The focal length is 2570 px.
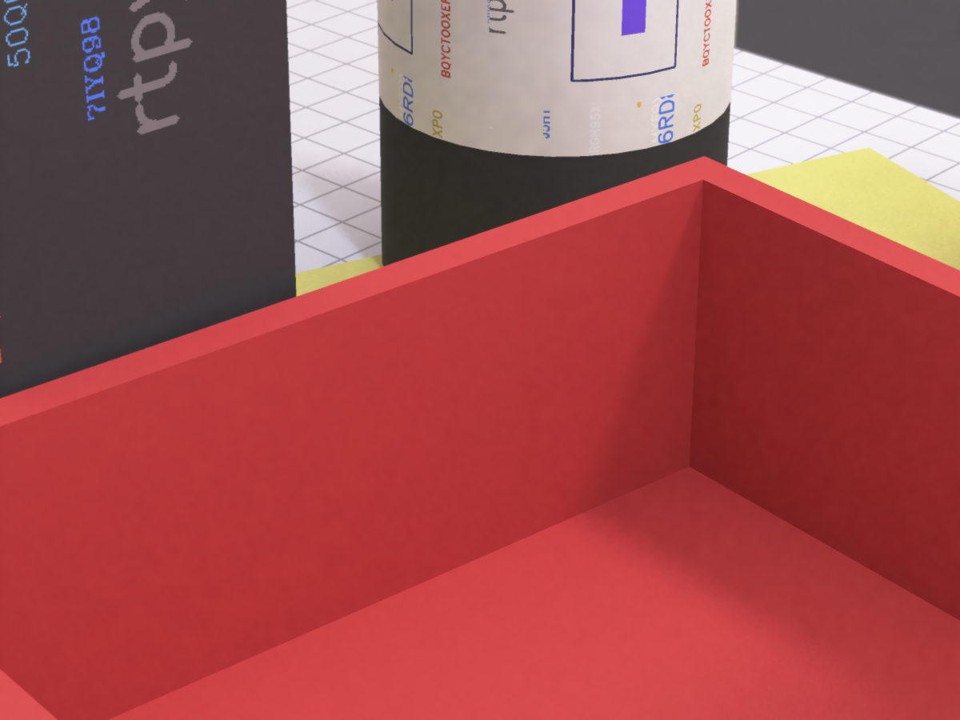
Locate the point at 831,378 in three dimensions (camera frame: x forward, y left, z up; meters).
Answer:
(0.445, -0.061, -0.003)

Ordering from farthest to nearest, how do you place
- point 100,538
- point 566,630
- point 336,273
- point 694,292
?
point 336,273, point 694,292, point 566,630, point 100,538

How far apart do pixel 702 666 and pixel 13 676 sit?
113 mm

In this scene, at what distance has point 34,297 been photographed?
38.6cm

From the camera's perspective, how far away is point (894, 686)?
16.57 inches

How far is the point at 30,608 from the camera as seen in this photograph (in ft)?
1.29

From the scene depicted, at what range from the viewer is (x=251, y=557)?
1.375 feet

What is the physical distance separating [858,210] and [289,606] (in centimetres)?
21.8

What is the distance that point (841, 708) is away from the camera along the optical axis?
0.41 meters

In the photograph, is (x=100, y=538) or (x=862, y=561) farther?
(x=862, y=561)

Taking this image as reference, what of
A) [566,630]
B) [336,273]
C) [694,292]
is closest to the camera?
[566,630]

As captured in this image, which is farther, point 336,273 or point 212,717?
point 336,273

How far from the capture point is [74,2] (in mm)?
372

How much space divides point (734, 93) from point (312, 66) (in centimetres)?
11.2

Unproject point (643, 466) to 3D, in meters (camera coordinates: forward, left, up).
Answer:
(0.475, -0.030, -0.020)

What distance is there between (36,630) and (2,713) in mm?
82

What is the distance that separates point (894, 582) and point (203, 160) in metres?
0.14

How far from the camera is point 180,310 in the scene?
0.41 metres

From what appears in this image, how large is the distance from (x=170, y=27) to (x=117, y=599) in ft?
0.30

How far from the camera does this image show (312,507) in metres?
0.42

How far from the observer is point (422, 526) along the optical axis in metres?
0.44

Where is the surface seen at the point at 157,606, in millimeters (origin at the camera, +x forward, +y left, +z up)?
(410, 52, -39)

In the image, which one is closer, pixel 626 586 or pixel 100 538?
pixel 100 538
